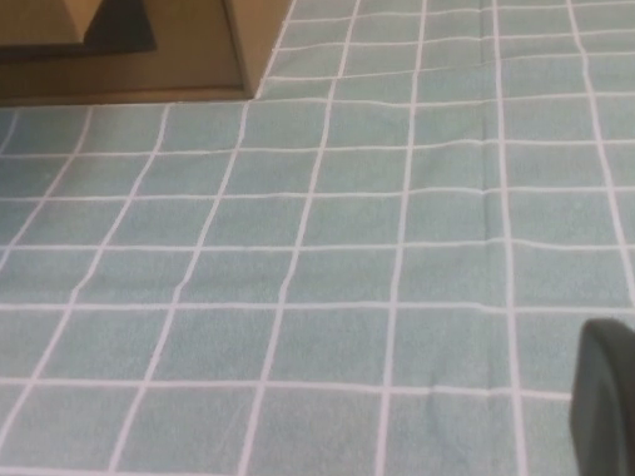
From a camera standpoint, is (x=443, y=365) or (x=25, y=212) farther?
(x=25, y=212)

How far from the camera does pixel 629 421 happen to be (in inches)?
3.11

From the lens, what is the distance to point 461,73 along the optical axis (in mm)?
470

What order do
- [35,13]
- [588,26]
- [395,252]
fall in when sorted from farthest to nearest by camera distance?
[588,26]
[395,252]
[35,13]

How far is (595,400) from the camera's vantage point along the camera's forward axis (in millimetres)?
105

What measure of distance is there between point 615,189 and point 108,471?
266 millimetres

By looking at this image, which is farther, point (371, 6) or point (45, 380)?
point (371, 6)

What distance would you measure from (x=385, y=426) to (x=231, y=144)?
213 mm

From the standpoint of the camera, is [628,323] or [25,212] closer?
[628,323]

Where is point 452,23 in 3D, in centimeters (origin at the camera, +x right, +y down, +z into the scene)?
(9.4, -14.9, 52.2)

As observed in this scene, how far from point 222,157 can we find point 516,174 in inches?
6.47

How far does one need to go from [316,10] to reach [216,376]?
33.9 cm

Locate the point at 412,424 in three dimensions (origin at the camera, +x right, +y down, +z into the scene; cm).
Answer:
(3.6, 7.1, 28.9)

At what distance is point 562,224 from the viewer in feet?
1.179

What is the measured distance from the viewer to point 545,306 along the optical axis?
324 millimetres

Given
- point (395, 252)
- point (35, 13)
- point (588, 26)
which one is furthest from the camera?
point (588, 26)

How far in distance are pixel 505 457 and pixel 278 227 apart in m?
0.163

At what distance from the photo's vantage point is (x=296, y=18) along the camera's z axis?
1.837ft

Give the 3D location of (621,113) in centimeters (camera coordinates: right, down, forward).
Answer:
(17.0, -7.0, 42.1)

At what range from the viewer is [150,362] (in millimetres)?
326

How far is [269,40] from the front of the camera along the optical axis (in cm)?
51.6

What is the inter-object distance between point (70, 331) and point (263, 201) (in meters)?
0.116

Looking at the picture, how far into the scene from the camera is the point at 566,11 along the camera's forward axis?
1.685ft
